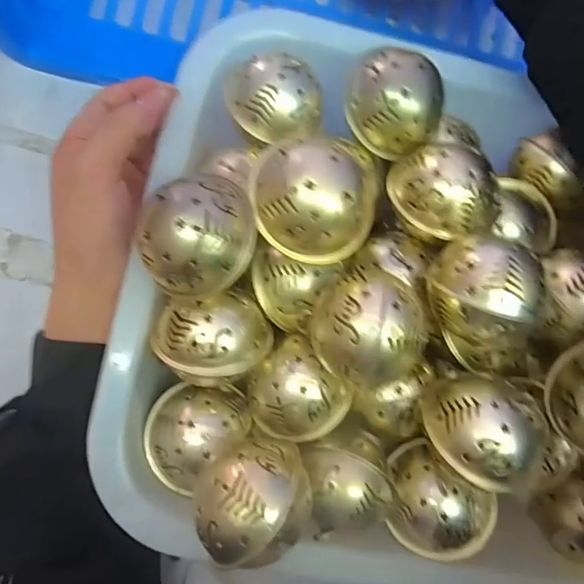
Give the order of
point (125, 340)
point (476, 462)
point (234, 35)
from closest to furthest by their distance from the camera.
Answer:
point (476, 462), point (125, 340), point (234, 35)

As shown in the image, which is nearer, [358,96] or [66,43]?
[358,96]

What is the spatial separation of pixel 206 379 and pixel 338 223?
102 mm

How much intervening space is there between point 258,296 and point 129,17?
229 millimetres

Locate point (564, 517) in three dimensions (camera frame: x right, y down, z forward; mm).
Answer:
(157, 130, 275)

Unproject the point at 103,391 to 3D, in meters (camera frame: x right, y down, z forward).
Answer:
(-0.093, 0.049, 0.236)

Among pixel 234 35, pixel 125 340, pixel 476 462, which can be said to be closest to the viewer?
pixel 476 462

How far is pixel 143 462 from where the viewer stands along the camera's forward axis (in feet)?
0.816

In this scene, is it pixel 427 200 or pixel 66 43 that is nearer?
pixel 427 200

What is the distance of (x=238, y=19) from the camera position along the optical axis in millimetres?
265

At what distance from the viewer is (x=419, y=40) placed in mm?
371

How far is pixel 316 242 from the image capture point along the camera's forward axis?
0.215 metres

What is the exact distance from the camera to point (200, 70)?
0.862ft

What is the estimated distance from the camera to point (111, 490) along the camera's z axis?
0.230 m

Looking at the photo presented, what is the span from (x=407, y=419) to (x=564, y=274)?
11.0 centimetres

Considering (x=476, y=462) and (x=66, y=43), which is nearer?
(x=476, y=462)

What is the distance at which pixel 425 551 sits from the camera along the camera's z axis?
251 mm

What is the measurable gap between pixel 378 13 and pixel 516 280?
10.46 inches

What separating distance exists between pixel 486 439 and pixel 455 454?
16mm

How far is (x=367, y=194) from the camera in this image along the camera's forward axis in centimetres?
26.6

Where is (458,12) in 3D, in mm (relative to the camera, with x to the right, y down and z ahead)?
(134, -224, 384)

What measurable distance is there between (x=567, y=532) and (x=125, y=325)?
0.890 ft

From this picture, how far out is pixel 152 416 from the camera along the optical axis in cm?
26.1
